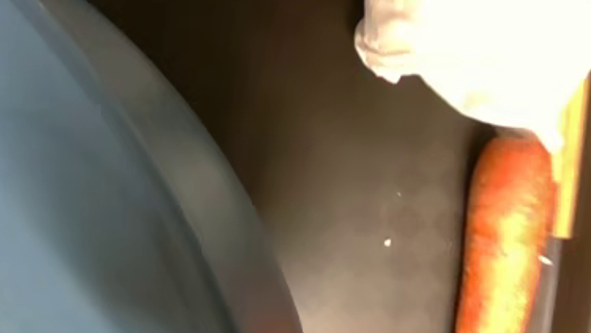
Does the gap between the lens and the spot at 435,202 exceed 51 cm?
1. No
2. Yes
1
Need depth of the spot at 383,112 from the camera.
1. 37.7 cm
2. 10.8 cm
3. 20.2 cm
3
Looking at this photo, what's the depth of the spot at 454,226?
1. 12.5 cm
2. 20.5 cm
2
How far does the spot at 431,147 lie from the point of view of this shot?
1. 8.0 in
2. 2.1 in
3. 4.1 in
1
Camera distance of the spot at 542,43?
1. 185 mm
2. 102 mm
1
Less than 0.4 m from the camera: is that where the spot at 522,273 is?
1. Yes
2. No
1
